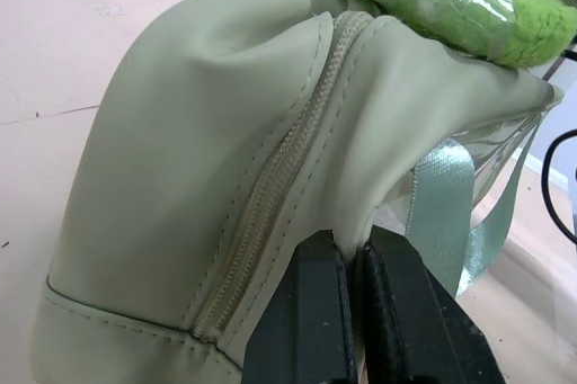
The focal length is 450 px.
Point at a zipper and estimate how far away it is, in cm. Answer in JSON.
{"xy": [263, 207], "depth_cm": 10.9}
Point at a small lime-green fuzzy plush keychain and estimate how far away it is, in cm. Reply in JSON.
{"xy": [450, 5], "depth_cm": 11.8}
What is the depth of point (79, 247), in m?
0.111
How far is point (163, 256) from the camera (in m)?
0.112
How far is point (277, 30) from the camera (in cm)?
11.3
